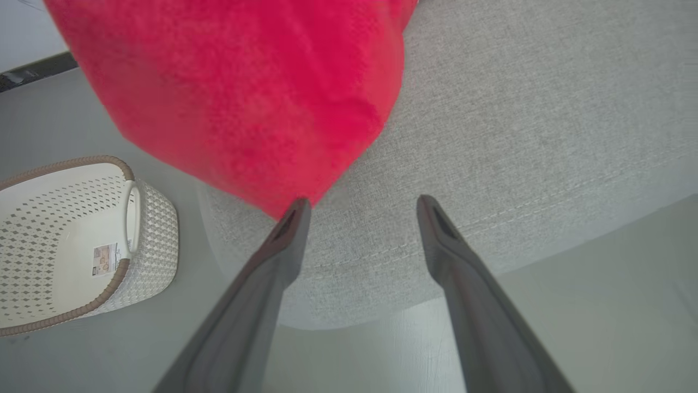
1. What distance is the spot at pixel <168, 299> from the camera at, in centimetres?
43.2 cm.
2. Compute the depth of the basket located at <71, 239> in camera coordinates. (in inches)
20.2 in.
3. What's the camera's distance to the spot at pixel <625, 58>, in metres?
0.192 m.
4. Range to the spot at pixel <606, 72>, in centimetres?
18.9 cm.
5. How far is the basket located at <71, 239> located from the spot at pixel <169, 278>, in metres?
0.287 m.
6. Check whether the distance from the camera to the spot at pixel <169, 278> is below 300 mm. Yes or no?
No.
